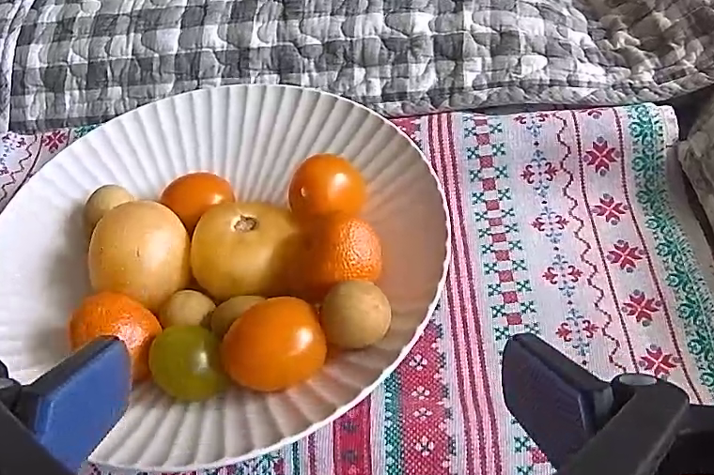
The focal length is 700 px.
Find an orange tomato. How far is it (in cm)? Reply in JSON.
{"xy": [323, 186], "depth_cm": 28.6}
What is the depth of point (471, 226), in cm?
32.1
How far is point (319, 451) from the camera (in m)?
0.25
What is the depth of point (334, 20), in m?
0.39
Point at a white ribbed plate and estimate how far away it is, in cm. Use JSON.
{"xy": [251, 135], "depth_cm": 35.3}
